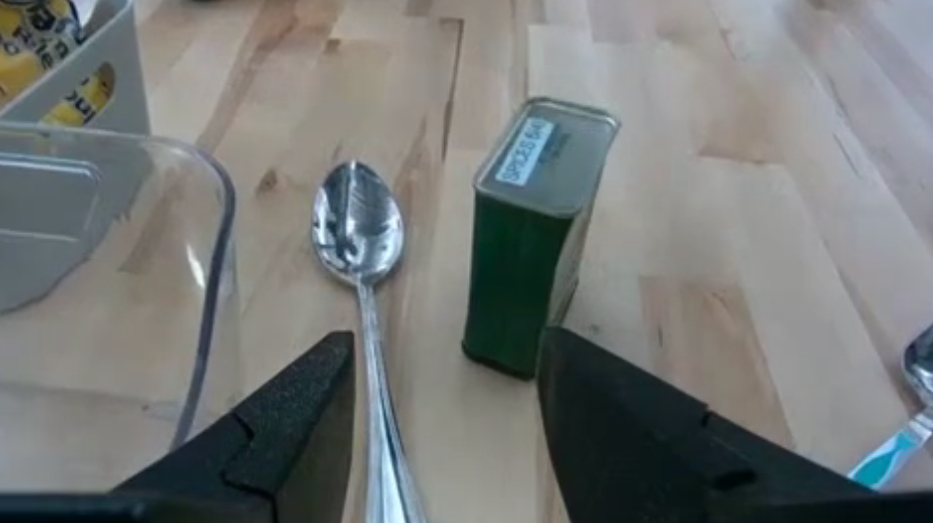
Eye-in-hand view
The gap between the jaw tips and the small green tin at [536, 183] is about 9.5cm.
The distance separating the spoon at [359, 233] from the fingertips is 16.3cm.
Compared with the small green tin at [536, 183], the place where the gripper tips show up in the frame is lower.
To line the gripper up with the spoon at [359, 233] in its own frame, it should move 2.3cm left and 3.3cm down.
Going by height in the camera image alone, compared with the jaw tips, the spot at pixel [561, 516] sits lower.
